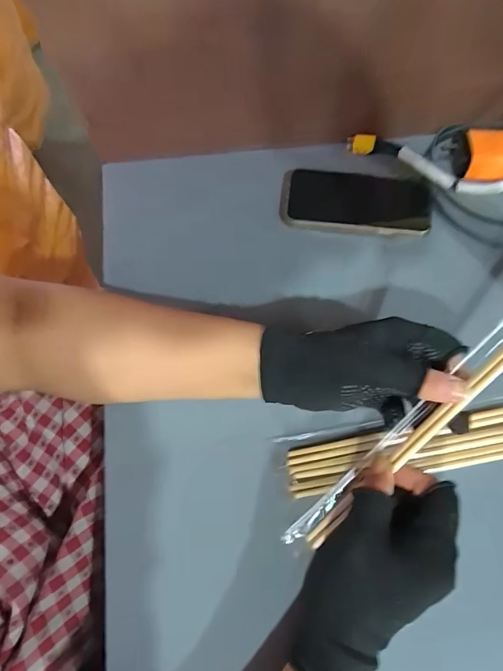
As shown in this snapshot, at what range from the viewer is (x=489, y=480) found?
351 mm

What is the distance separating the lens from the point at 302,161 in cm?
45.6

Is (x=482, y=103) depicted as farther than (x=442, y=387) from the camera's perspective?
Yes

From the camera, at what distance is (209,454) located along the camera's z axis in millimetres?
316

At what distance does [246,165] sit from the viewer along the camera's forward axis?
0.458 metres

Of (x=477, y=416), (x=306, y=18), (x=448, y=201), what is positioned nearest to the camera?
(x=477, y=416)

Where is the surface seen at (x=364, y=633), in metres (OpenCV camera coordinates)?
(0.064, 0.170, 0.197)

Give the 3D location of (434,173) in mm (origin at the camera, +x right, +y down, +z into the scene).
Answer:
(194, -162, 420)

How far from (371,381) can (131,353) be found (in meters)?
0.171

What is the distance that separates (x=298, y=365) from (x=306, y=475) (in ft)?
0.326

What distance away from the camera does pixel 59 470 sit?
0.416 metres

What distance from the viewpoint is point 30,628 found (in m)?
0.308

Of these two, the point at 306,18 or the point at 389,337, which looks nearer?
the point at 389,337

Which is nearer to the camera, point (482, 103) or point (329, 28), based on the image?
point (329, 28)

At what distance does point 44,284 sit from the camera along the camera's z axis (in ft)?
1.070

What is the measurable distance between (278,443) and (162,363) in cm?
11.0

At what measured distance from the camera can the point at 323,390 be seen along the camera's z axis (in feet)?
0.882

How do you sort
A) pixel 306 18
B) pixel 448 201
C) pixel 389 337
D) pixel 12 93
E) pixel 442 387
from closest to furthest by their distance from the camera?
1. pixel 442 387
2. pixel 389 337
3. pixel 306 18
4. pixel 448 201
5. pixel 12 93

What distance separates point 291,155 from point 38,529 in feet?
1.474

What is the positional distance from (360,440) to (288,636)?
0.485ft

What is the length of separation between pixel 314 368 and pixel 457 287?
205mm

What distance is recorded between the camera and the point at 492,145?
16.49 inches

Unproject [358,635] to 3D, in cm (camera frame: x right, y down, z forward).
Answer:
(6.1, 17.0, 19.7)
